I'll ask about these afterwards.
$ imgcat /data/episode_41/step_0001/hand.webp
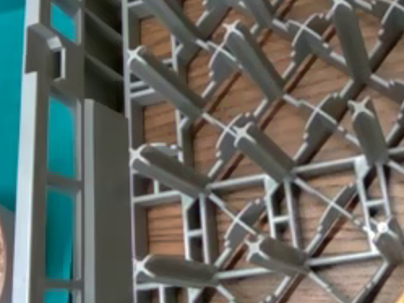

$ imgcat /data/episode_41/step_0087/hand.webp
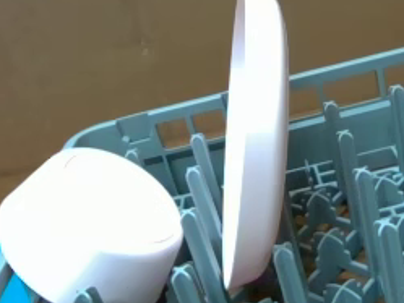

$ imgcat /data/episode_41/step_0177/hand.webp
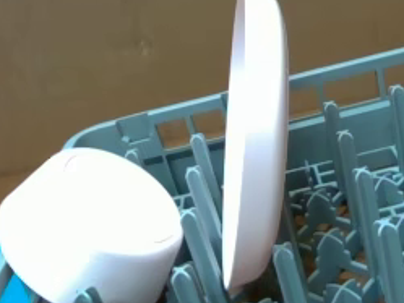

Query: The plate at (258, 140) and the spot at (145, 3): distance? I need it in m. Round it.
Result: 0.39
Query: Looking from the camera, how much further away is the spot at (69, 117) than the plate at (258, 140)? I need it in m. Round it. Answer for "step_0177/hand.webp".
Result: 0.42
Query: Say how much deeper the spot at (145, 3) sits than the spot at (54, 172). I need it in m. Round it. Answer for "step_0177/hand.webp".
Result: 0.24
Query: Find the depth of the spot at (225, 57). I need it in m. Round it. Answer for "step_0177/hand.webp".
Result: 0.60
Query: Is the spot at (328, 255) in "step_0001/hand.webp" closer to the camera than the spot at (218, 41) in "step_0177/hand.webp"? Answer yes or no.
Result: yes
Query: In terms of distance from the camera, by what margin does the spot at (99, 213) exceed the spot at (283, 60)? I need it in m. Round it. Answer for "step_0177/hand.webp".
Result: 0.08
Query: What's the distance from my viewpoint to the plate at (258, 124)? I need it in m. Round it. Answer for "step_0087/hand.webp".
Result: 0.24
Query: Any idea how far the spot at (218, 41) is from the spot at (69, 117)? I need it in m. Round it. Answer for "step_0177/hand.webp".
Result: 0.21
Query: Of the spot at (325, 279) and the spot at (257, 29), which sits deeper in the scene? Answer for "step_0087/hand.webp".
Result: spot at (325, 279)
